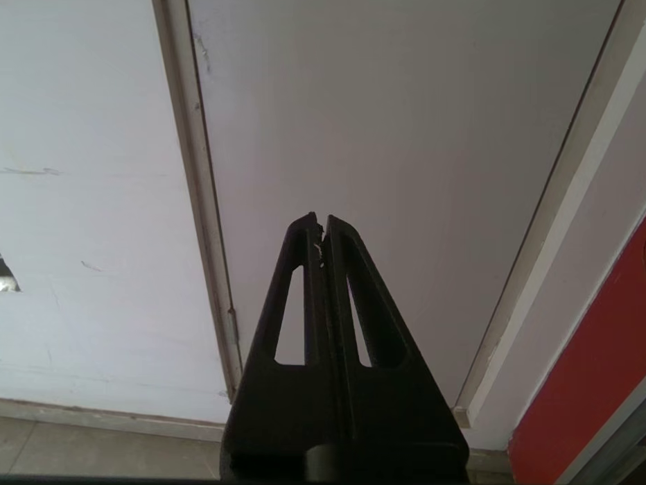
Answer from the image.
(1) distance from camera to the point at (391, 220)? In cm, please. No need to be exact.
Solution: around 75 cm
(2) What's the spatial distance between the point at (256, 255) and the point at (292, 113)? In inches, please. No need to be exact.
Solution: around 11 in
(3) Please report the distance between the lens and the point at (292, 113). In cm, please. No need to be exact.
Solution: around 65 cm
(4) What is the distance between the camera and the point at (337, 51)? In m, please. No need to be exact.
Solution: around 0.59 m
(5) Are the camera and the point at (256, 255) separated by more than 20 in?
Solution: yes
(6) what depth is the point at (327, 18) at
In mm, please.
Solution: around 567 mm
